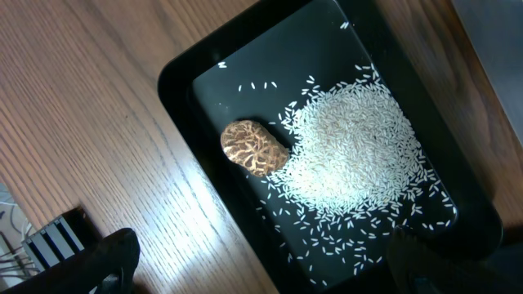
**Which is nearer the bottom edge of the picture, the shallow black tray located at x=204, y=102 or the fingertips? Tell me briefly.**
The fingertips are nearer the bottom of the picture than the shallow black tray located at x=204, y=102.

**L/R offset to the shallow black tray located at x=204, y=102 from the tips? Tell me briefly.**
Something like 5.7 cm left.

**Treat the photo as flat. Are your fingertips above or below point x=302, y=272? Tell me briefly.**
In the photo, the fingertips are above point x=302, y=272.

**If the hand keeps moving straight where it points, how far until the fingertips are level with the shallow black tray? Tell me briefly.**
Roughly 18.2 cm ahead of the tips.

